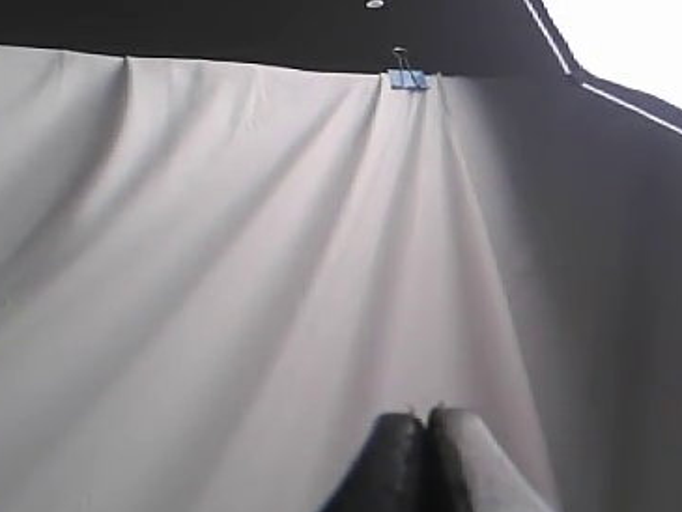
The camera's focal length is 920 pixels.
the surface at (230, 178) depth (from camera) = 100.1 cm
Euclidean the surface at (133, 253)–the surface at (337, 66) = 33.0 cm
the small clip z-depth = 109.3 cm
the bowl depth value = not in frame
